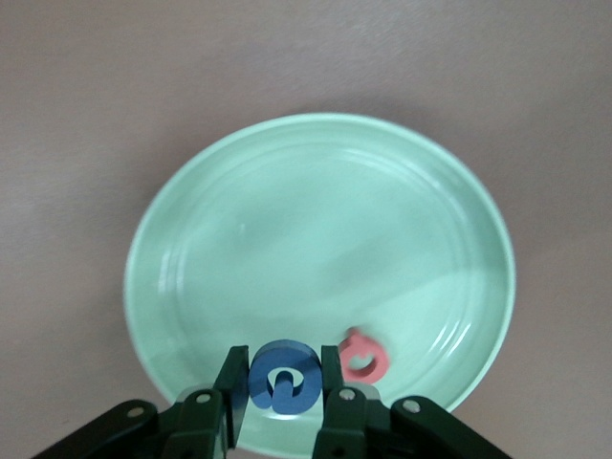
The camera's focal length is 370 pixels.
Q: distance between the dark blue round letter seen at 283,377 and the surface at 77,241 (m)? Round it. 0.14 m
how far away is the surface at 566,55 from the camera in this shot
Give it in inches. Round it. 7 in
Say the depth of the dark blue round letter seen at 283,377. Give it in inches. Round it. 6 in
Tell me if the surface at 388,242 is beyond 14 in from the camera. no
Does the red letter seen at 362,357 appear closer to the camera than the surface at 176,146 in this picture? no
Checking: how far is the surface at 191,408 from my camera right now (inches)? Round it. 4 in
